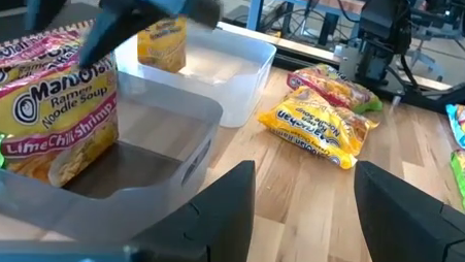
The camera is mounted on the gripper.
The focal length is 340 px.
Input: If you faced the camera, which of your ears, left or right, would be nearer to the dark tub near (143, 154)?
Output: right
Input: A hand reaching in from which edge of the photo is less likely to knock the dark tub near (143, 154), right or left?
Output: right
